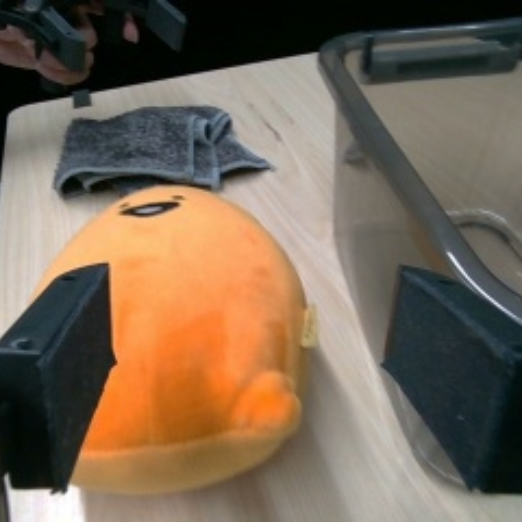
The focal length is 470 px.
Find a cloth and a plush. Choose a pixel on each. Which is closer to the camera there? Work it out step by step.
Cloth: pixel (144, 146), depth ≈ 39.7 cm
Plush: pixel (196, 418), depth ≈ 16.3 cm
Compare the depths: 16.3 < 39.7
Closer to the camera: plush
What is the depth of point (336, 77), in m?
0.24
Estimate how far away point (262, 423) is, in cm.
16.2
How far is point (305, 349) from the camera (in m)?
0.20
